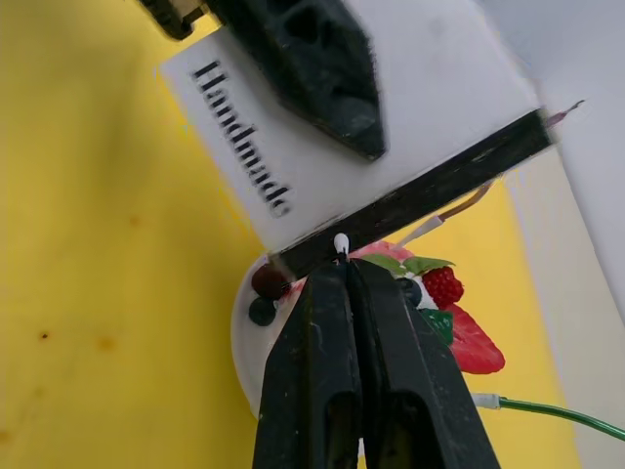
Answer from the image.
How wide is the strawberry located at (443, 287) where the fingers would close on it? ~14 mm
Which one is closer to the lens, the strawberry located at (443, 287) or the black strip located at (520, 141), in this image? the black strip
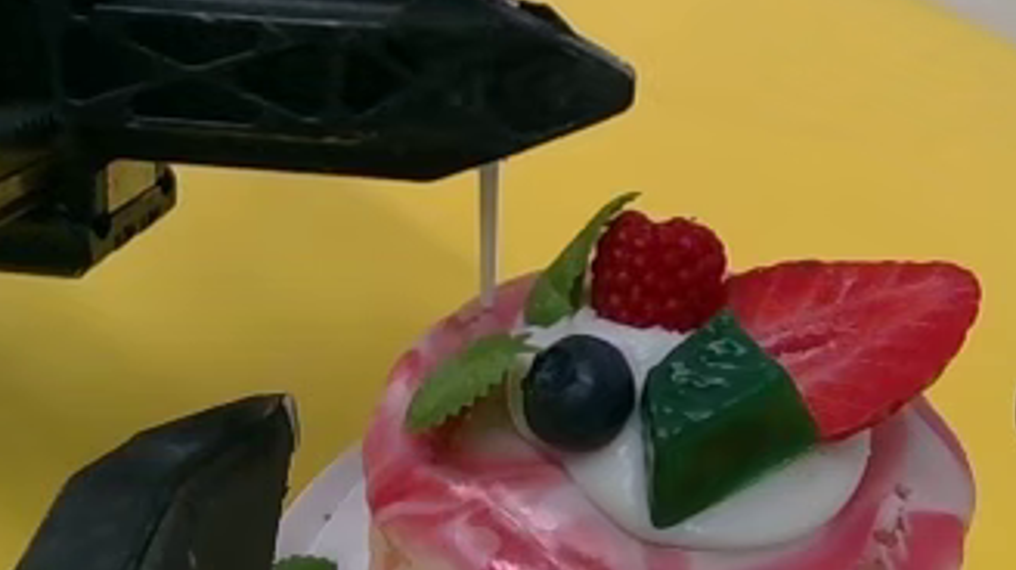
How wide is the raspberry located at (661, 271) where the fingers would close on it? ~18 mm
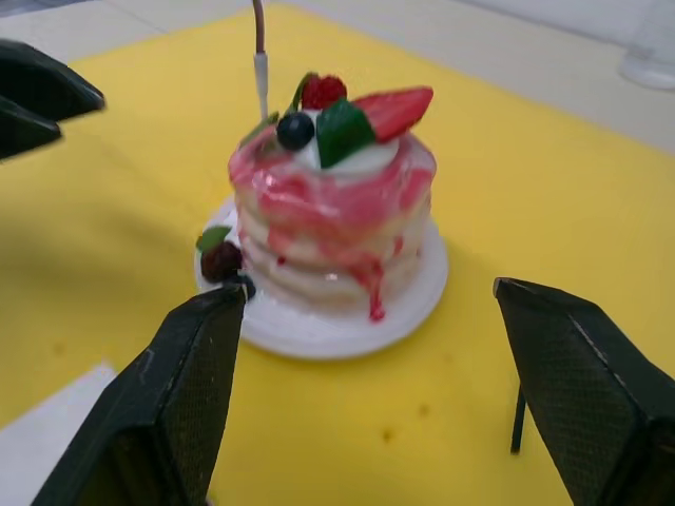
How wide is the cake where the fingers would close on it? ~79 mm
